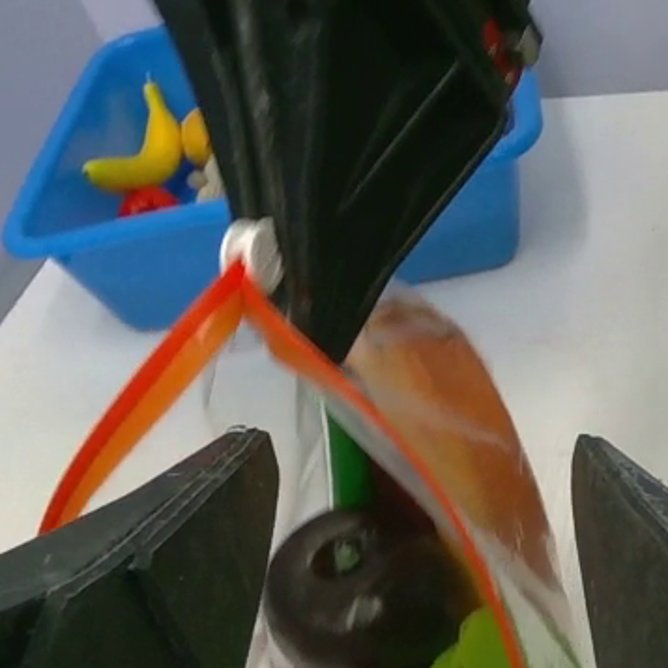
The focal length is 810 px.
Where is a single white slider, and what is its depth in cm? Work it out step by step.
Position in the image: (247, 247)
Edge pixels: (219, 257), (279, 257)
Size in the image = 279 - 219 = 60 px
Physical size ~ 1.4 cm
Distance from the camera = focal length * physical size / size in the image = 810 * 1.4 / 60 = 18.9 cm
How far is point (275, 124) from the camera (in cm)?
17.5
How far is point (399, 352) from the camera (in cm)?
23.1
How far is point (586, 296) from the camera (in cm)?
58.7
